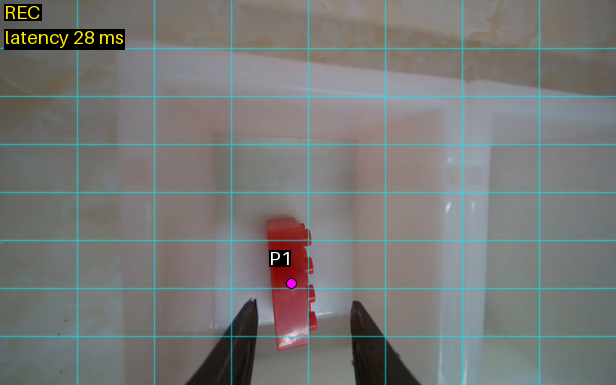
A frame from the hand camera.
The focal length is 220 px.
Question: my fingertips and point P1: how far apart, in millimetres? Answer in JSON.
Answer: {"value_mm": 26}

